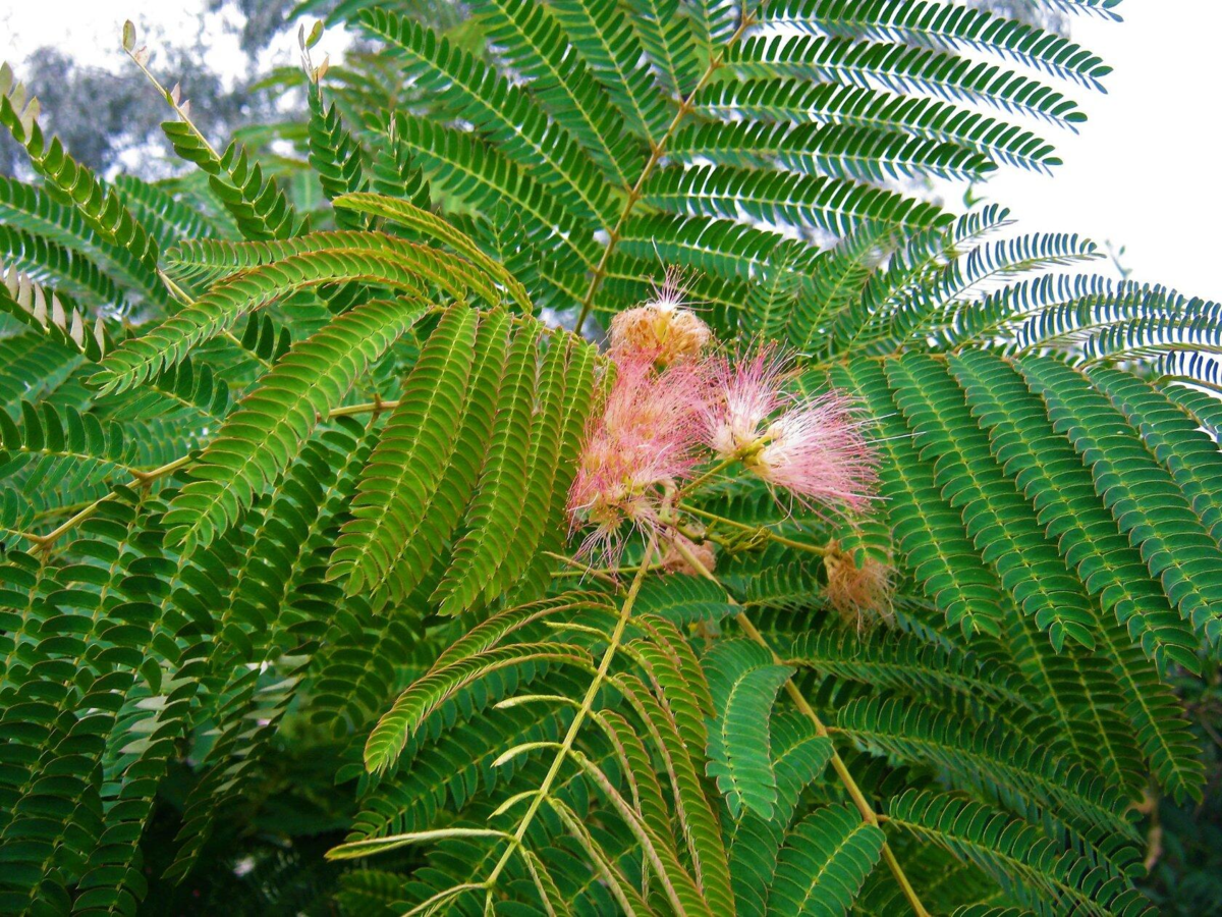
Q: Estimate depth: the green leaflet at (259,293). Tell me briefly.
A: 37.5 centimetres, roughly.
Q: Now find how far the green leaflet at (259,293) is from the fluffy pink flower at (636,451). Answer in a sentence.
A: The distance is about 13.6 centimetres.
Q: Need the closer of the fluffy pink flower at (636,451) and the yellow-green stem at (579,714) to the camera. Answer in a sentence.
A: The yellow-green stem sits closer.
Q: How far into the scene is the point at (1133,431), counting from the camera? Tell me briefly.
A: Roughly 43.8 centimetres.
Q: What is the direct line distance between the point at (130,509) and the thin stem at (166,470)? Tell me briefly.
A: Looks like 1.7 centimetres.
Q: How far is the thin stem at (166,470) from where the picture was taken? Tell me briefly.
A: Estimated at 40.4 centimetres.
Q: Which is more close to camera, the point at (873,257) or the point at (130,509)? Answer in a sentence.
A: The nearer one is the point at (130,509).
